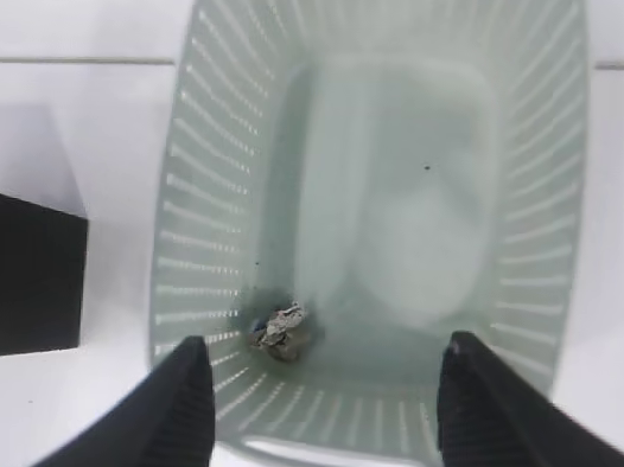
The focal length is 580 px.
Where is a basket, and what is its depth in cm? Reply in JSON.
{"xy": [220, 145], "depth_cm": 27.6}
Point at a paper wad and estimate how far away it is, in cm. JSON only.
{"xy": [284, 328], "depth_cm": 29.4}
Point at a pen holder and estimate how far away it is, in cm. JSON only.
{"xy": [5, 269], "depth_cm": 25.9}
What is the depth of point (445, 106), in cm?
30.7
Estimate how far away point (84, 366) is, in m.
0.316
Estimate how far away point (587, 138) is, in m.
0.205
